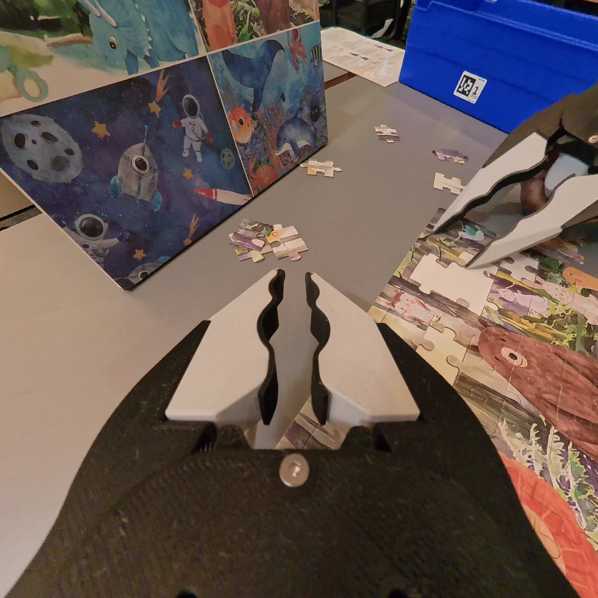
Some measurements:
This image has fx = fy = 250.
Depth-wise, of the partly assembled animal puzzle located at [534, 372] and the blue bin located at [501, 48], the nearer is the partly assembled animal puzzle.
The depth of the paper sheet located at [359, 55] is 534 millimeters.
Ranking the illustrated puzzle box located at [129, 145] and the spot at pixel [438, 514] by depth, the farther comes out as the illustrated puzzle box located at [129, 145].
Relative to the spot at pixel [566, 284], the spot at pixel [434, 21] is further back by 151 millimeters.
